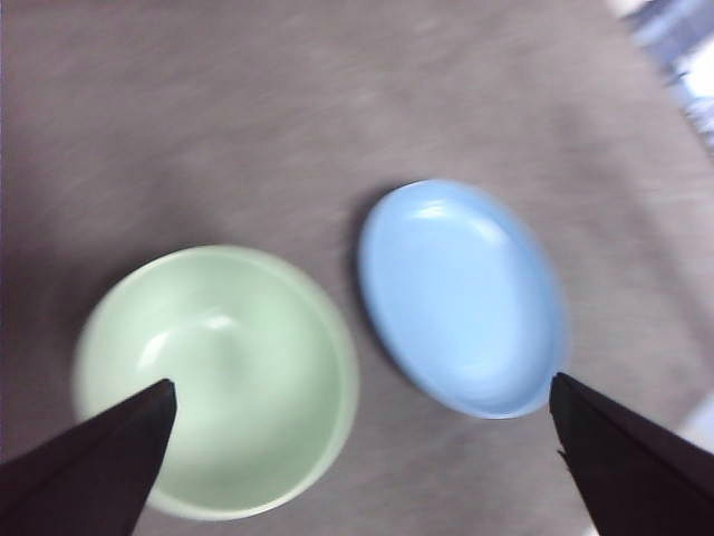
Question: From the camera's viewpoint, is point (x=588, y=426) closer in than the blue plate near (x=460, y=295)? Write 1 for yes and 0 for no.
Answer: 1

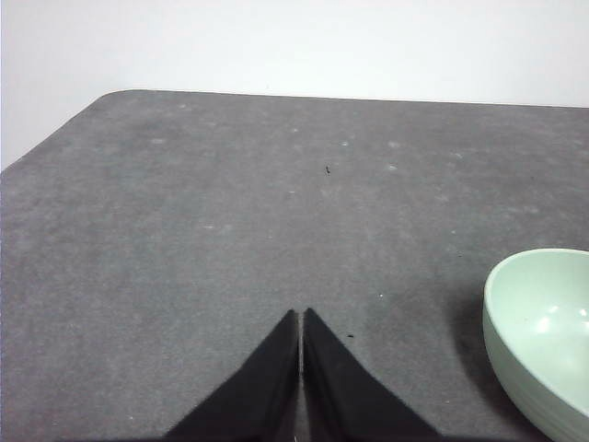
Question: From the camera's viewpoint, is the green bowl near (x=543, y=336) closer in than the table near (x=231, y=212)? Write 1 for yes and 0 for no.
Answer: 1

